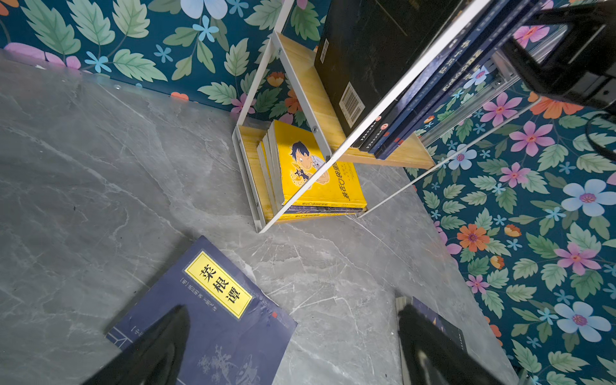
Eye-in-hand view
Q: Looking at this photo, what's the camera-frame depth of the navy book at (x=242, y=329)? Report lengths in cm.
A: I'd estimate 28.0 centimetres.
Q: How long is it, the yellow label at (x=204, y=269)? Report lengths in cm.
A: close to 9.1 centimetres
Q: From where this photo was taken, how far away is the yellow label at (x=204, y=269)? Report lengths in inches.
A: The camera is 11.1 inches from the yellow label at (x=204, y=269).
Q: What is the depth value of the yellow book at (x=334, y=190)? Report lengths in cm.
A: The depth is 41.7 centimetres.
